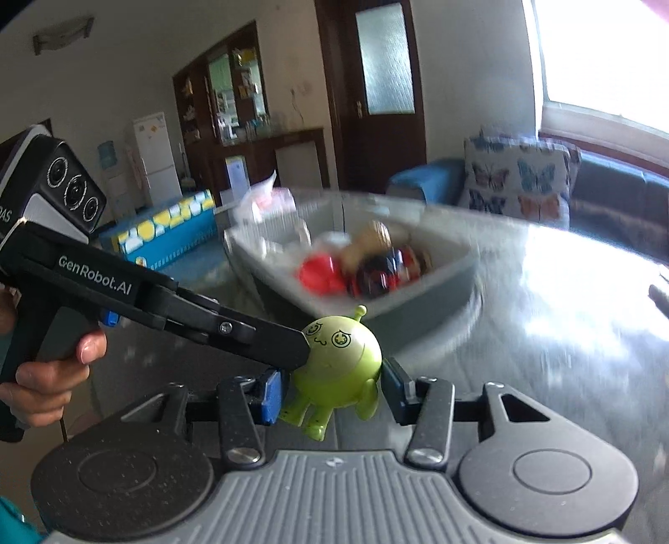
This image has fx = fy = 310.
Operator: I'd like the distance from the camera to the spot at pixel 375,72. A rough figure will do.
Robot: about 86 in
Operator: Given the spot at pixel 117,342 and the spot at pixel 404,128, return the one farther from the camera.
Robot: the spot at pixel 404,128
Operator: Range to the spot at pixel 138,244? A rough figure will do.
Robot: about 19 in
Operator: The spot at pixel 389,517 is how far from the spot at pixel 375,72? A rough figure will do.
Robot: about 114 in
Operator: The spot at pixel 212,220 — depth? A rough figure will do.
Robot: about 24 in
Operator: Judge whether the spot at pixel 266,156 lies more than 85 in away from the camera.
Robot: yes
